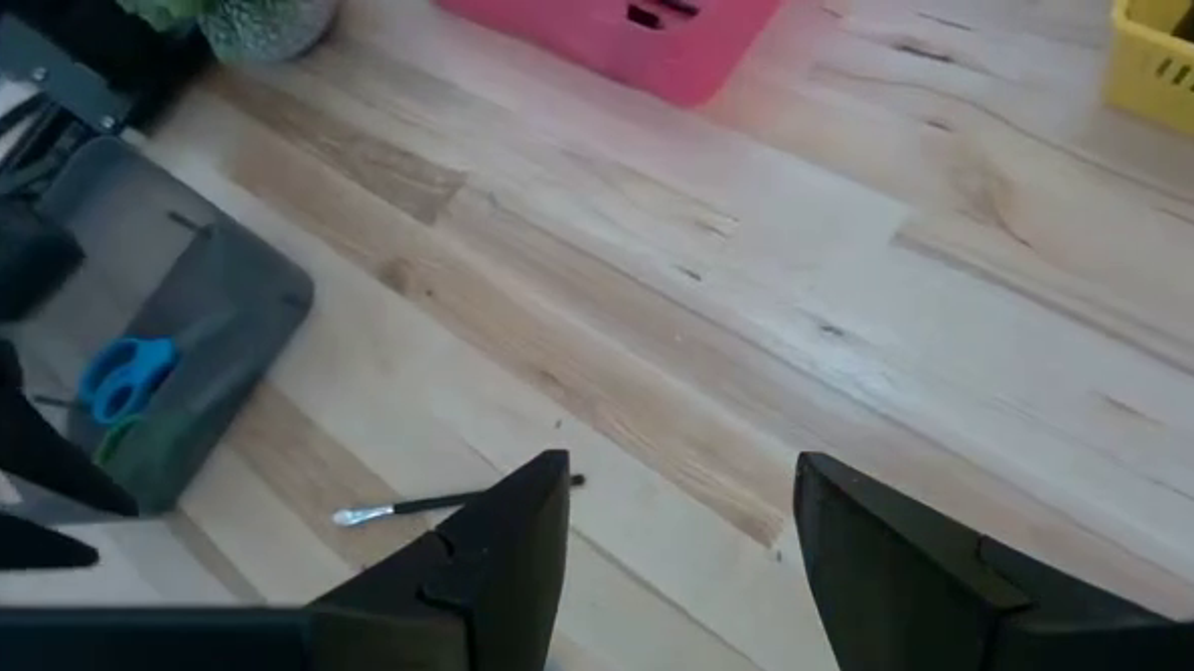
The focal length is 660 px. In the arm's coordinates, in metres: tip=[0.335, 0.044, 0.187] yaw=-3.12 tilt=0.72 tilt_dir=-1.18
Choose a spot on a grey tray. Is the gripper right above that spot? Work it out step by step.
Grey tray: at (190, 363)
Going straight down, the gripper lands at: (783, 538)
Offset right in the picture: about -0.348 m
Offset up in the picture: about 0.106 m
Picture right, in the arm's axes = (cos(yaw), sin(yaw)) = (cos(-3.12), sin(-3.12)) = (-1.000, -0.022)
Picture up, in the arm's axes = (-sin(yaw), cos(yaw)) = (0.022, -1.000)
Move = offset right * picture right + offset up * picture up = -0.348 * (-1.000, -0.022) + 0.106 * (0.022, -1.000) = (0.350, -0.098) m
Target = tip + move = (0.335, 0.044) + (0.350, -0.098) = (0.685, -0.054) m
Length of the move = sqrt(0.350^2 + (-0.098)^2) = 0.363 m
Lined up (within 0.02 m)? 0.363 >= 0.02, so no
